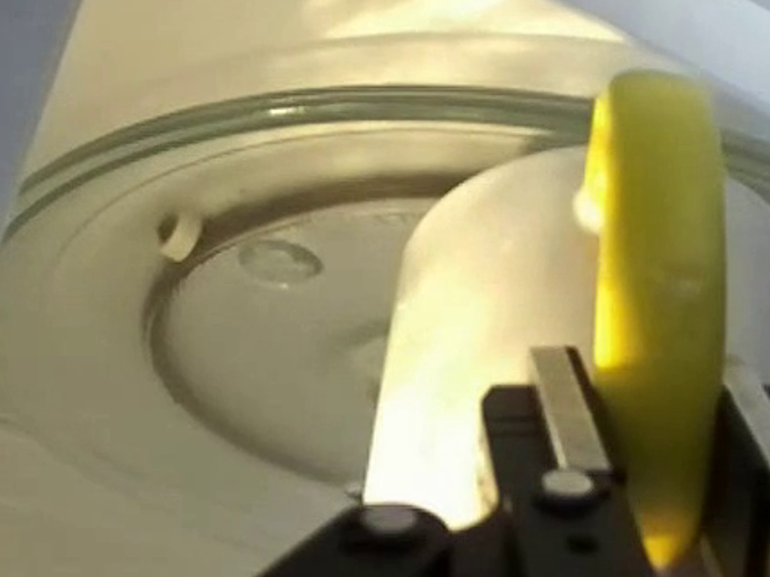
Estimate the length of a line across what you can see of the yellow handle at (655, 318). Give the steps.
True size ≈ 1.7 cm
Edge pixels: (594, 320), (728, 317)
Size in the image = √((728 − 594)² + (320 − 317)²) = 134 px
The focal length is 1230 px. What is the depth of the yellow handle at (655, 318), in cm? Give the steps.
Distance from the camera = focal length × true size ÷ size in the image = 1230 × 1.7 ÷ 134 = 15.6 cm
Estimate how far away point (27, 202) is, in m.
0.264
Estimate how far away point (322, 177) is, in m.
0.262
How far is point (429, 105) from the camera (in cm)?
23.4
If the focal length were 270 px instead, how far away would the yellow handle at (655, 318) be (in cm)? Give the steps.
Distance from the camera = focal length × true size ÷ size in the image = 270 × 1.7 ÷ 134 = 3.4 cm
